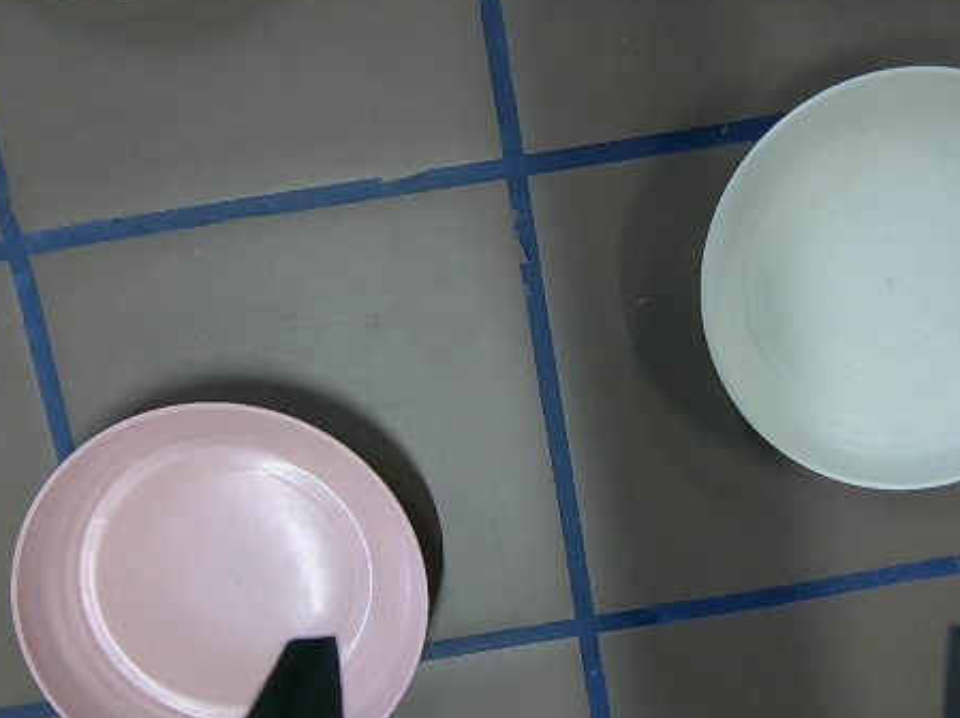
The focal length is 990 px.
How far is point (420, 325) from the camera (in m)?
0.490
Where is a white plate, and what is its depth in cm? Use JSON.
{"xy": [911, 268], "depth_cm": 48.7}
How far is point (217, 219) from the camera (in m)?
0.478
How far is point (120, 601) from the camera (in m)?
0.503
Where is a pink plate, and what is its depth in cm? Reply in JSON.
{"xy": [204, 535], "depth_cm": 50.1}
